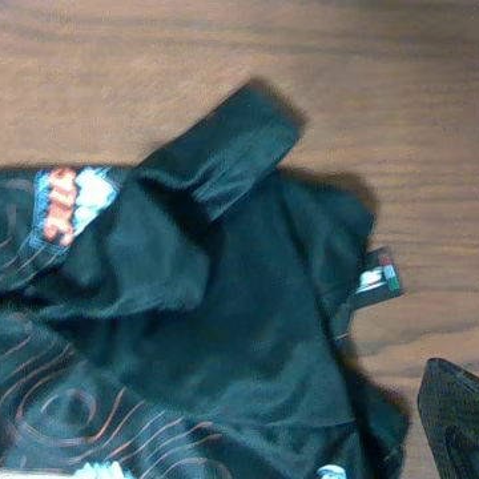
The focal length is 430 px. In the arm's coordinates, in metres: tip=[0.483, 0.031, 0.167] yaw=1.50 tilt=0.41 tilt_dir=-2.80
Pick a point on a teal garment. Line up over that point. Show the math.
Teal garment: pixel (147, 327)
Going straight down, the gripper lands at: (250, 284)
Error right in the picture ~ -0.059 m
Error up in the picture ~ -0.027 m
Picture right, in the arm's axes = (cos(yaw), sin(yaw)) = (cos(1.50), sin(1.50)) = (0.071, 0.997)
Picture up, in the arm's axes = (-sin(yaw), cos(yaw)) = (-0.997, 0.071)
Move = error right * picture right + error up * picture up = -0.059 * (0.071, 0.997) + (-0.027) * (-0.997, 0.071) = (0.023, -0.061) m
Target = tip + move = (0.483, 0.031) + (0.023, -0.061) = (0.506, -0.030) m
Length of the move = sqrt(0.023**2 + (-0.061)**2) = 0.065 m
Lined up to begin with (within 0.02 m)? 0.065 >= 0.02, so no
